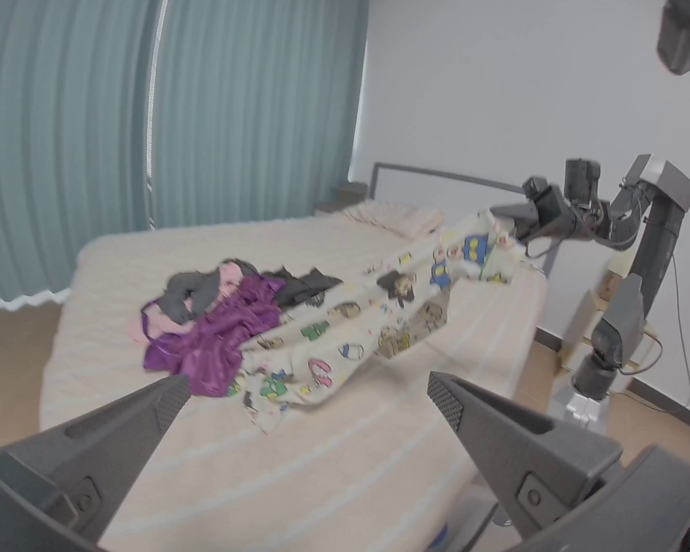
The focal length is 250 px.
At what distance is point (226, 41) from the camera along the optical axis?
3.374ft

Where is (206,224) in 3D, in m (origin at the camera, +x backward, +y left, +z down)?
(-1.461, 0.913, -0.332)

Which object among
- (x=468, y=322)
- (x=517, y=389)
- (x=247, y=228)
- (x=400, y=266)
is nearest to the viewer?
(x=400, y=266)

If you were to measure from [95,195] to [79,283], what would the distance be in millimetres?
813

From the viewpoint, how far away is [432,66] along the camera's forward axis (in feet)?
4.732

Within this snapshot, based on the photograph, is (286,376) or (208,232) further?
(208,232)

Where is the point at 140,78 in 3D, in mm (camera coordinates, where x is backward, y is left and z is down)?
(-801, 1060, -1053)

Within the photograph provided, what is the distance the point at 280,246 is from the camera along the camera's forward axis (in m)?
1.068

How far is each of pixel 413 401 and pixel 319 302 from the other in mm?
253

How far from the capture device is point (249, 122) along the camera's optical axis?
1.389 metres

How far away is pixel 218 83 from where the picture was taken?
1.130 m

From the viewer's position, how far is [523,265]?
4.410 ft

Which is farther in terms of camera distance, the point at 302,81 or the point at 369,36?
the point at 369,36

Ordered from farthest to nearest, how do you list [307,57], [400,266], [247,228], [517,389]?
1. [307,57]
2. [247,228]
3. [517,389]
4. [400,266]

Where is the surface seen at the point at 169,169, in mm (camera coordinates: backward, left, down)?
(-1159, 1017, -622)

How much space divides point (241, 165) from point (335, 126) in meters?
0.942

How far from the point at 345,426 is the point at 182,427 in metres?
0.250

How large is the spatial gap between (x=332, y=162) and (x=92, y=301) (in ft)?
6.665

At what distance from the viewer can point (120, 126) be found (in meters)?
0.856

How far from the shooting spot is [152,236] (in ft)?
3.099

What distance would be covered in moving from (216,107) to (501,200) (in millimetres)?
1861

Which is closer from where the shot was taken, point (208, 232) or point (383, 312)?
point (383, 312)

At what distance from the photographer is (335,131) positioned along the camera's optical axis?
1.943m
